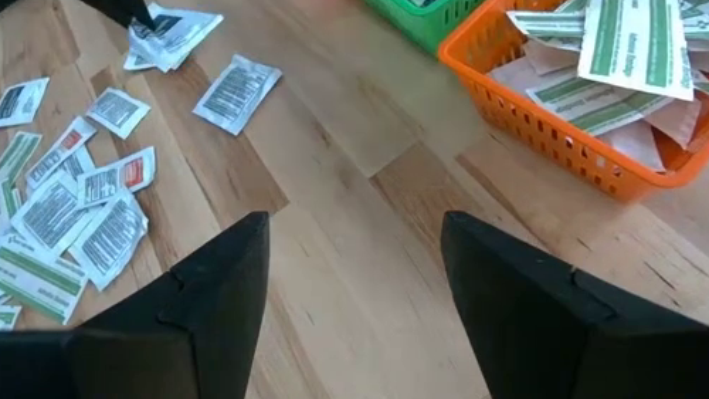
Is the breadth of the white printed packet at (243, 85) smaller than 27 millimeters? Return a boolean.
False
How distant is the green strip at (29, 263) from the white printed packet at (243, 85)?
192 millimeters.
